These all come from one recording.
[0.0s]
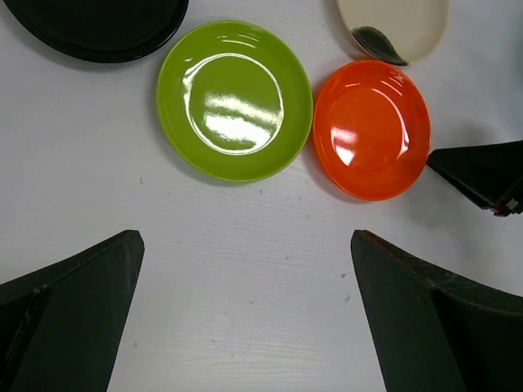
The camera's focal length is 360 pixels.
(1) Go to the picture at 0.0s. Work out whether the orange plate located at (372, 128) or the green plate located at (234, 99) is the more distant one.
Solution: the orange plate
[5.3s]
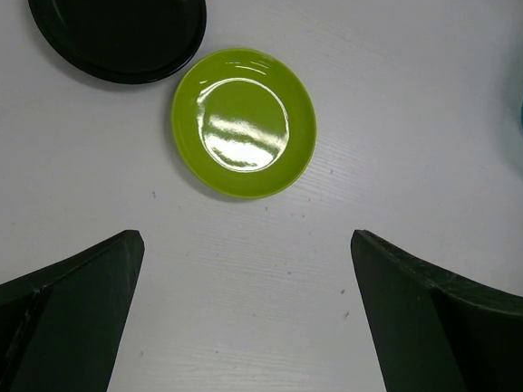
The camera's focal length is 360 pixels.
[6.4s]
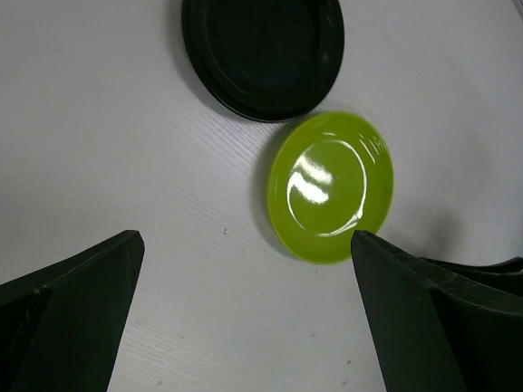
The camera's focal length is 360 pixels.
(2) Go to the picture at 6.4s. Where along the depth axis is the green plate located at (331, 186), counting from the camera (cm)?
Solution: 35.9 centimeters
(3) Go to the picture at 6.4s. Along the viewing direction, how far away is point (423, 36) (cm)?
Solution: 38.9 centimeters
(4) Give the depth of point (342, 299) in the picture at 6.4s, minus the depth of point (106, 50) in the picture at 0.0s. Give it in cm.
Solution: 10.0 centimeters
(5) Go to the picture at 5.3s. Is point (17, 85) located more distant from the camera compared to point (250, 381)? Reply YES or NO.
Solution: NO
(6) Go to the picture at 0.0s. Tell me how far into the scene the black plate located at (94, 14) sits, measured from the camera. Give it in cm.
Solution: 29.6 centimeters
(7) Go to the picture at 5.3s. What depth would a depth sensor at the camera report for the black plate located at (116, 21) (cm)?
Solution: 32.1 centimeters
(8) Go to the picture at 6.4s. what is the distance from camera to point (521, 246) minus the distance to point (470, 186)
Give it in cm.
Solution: 7.6 centimeters
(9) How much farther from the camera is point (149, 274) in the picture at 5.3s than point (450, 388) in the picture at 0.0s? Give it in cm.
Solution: 25.2 centimeters
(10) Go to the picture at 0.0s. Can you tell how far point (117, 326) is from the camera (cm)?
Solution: 12.4 centimeters
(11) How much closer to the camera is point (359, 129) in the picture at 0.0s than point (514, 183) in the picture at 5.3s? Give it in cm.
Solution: 11.6 centimeters
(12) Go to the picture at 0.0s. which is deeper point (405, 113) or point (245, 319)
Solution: point (405, 113)
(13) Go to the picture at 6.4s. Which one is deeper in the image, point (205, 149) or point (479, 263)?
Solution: point (479, 263)
